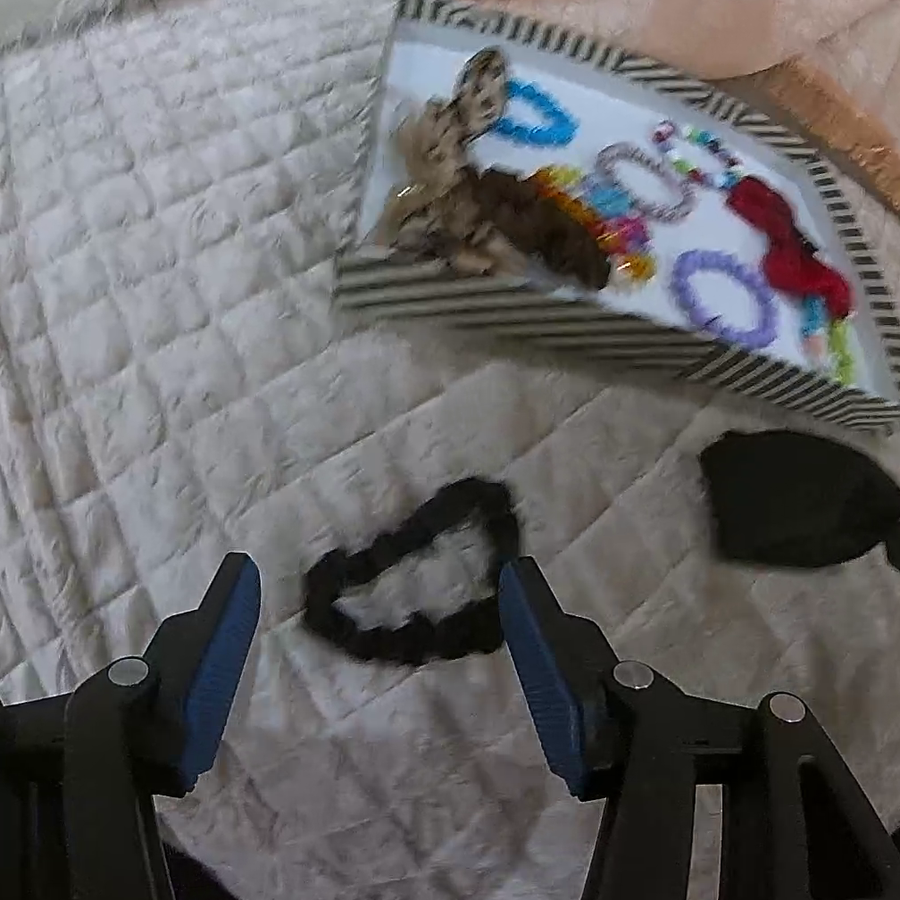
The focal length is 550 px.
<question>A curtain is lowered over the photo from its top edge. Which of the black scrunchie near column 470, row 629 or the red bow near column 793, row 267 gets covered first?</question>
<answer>the red bow</answer>
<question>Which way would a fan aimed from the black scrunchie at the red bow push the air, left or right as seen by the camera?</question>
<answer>right</answer>
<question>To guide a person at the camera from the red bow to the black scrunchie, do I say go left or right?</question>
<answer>left</answer>
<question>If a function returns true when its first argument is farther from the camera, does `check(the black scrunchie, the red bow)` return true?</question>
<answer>no</answer>
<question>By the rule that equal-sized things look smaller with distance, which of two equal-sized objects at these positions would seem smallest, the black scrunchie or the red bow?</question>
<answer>the red bow</answer>
